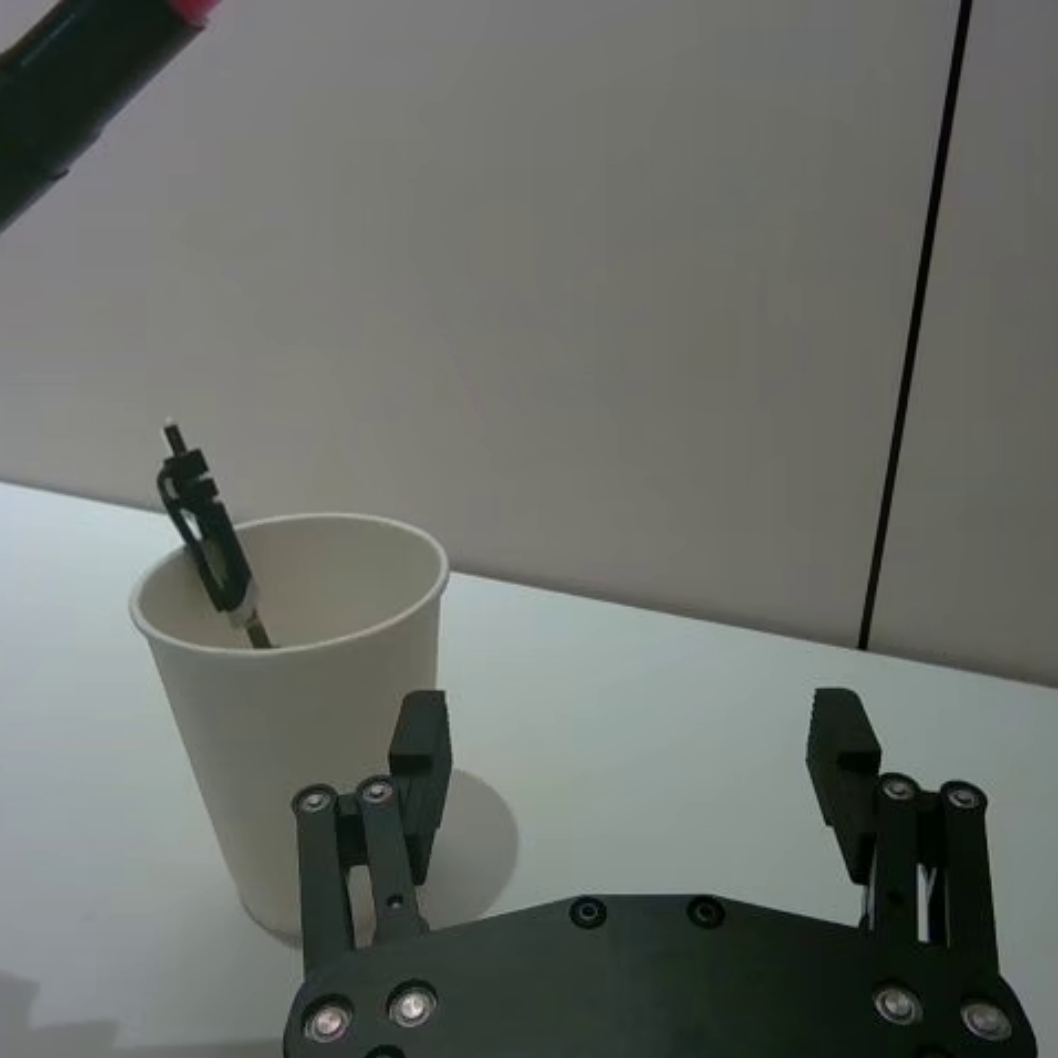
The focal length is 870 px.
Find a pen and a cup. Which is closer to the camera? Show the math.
Pen: pixel (195, 507), depth ≈ 26.5 cm
Cup: pixel (297, 713), depth ≈ 22.4 cm
Comparison: 22.4 < 26.5
Closer: cup
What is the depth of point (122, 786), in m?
0.338
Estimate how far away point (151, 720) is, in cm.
37.8
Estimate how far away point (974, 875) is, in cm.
13.8
